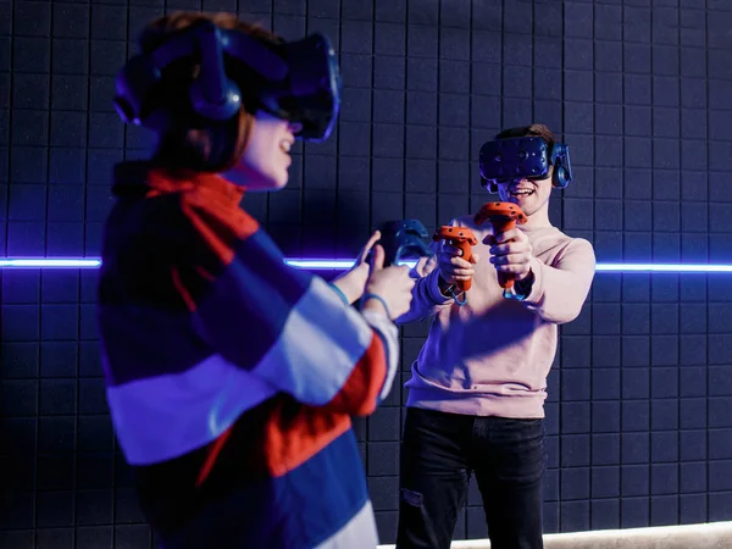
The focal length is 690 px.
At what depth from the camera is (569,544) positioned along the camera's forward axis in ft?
9.78

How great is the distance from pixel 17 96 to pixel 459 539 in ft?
8.23

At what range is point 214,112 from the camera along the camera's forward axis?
88cm

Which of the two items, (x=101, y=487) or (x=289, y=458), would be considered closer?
(x=289, y=458)

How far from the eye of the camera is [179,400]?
0.87 meters

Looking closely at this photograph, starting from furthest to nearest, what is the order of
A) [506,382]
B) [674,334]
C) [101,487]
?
1. [674,334]
2. [101,487]
3. [506,382]

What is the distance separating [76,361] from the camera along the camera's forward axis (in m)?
2.66

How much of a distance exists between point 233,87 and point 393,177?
203 cm

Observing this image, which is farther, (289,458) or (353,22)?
(353,22)

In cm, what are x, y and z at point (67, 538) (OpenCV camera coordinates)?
(-115, 101, 264)

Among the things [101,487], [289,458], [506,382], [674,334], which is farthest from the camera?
[674,334]

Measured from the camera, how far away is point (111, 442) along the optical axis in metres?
2.66

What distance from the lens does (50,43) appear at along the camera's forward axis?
2.67 metres

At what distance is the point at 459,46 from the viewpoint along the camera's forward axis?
2.95 meters

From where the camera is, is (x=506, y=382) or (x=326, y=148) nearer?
(x=506, y=382)

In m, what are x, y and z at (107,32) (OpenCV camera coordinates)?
(-1.01, -0.95, 2.70)

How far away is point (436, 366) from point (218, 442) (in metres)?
1.09

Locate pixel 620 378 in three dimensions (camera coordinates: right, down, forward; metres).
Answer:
(1.13, 0.46, 3.05)

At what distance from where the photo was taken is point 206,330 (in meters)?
0.83

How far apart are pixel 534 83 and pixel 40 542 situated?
2746 millimetres

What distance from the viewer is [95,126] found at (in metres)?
2.70

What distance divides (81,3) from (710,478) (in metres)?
3.38

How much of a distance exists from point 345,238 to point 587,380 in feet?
4.04
